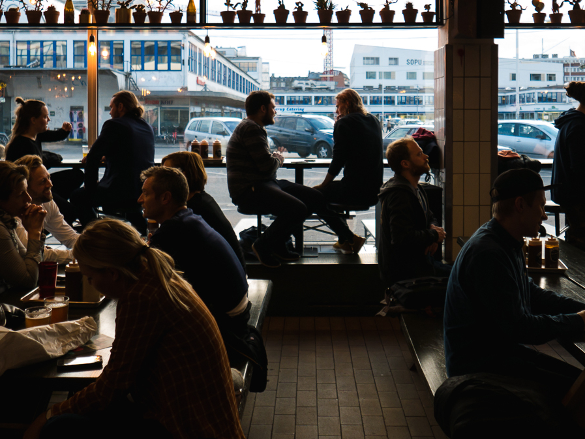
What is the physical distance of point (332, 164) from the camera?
5277mm

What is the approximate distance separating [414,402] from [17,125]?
359 centimetres

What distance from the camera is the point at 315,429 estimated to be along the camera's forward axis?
134 inches

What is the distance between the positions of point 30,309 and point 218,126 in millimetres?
4402

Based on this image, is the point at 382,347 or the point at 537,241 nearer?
the point at 537,241

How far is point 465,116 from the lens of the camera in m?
6.18

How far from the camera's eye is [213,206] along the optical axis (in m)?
3.42

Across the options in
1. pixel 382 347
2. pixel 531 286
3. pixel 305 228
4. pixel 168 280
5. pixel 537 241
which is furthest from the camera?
pixel 305 228

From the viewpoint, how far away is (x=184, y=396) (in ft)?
6.70

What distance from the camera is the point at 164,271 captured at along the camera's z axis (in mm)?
2072

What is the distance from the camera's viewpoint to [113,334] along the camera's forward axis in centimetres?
248

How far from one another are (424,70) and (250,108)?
2488 millimetres

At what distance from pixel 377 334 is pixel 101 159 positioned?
2.51 meters

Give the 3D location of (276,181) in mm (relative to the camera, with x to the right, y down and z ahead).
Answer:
(-120, -294, 5164)

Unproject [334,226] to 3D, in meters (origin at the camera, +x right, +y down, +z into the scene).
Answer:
(0.35, 0.06, 5.58)

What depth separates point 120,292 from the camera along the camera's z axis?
2090mm

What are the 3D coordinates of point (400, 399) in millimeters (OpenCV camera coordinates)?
(591, 984, 3728)

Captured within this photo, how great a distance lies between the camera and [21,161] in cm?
365

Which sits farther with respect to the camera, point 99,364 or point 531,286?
point 531,286

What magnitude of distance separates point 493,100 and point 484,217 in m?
1.10

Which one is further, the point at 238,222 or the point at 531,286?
the point at 238,222

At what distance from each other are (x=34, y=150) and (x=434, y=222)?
3087mm

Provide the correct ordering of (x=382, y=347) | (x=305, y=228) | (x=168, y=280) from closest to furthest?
(x=168, y=280) < (x=382, y=347) < (x=305, y=228)
